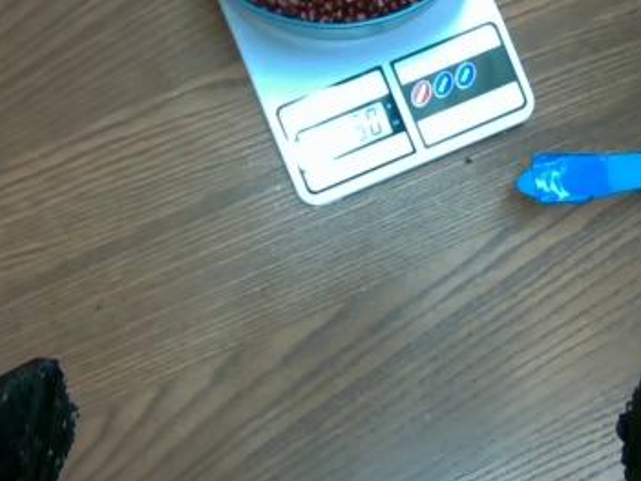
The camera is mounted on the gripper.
[request] Is the white scale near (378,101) right of the gripper or left of it? Answer in a sentence.
[reply] For the white scale, it's right.
[request] Measured only along the gripper's pointing direction, how far away from the fingertips is the white scale? A rough figure will do. Answer in a sentence.
[reply] The white scale is 27 cm ahead.
